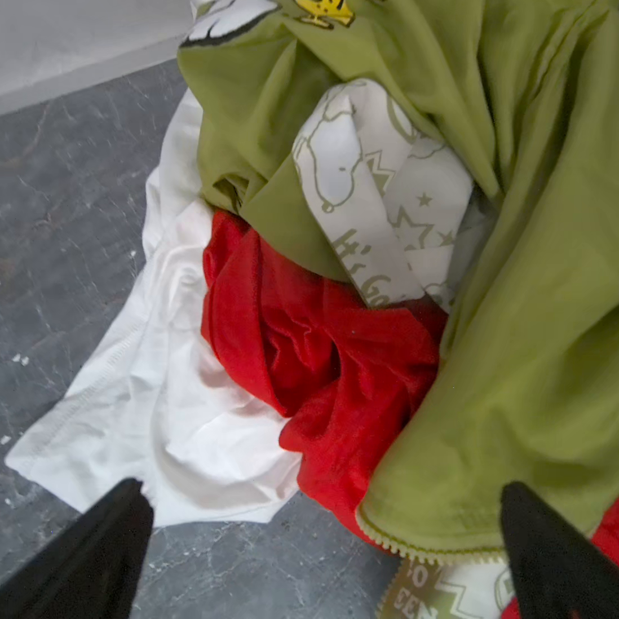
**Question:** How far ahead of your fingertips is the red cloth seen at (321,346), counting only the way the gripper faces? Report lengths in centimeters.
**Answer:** 10.8

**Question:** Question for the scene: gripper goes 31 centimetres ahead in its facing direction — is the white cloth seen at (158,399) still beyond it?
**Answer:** no

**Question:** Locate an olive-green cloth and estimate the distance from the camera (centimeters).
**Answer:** (555,293), 15.6 centimetres

